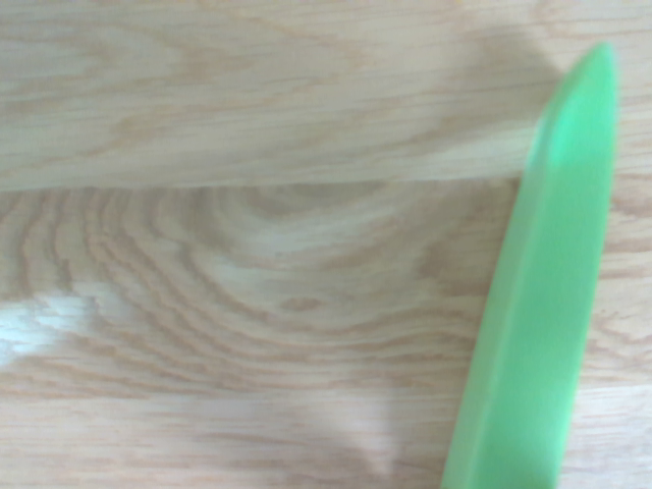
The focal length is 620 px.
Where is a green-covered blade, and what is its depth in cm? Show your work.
Location: (574, 182)
Endpoints: (499, 260), (595, 284)
Size in the image = √((595 − 499)² + (284 − 260)²) = 99 px
Real size ≈ 2.3 cm
Depth = focal length × real size ÷ size in the image = 620 × 2.3 ÷ 99 = 14.4 cm
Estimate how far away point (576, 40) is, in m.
0.157
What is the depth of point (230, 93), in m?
0.156
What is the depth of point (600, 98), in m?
0.151
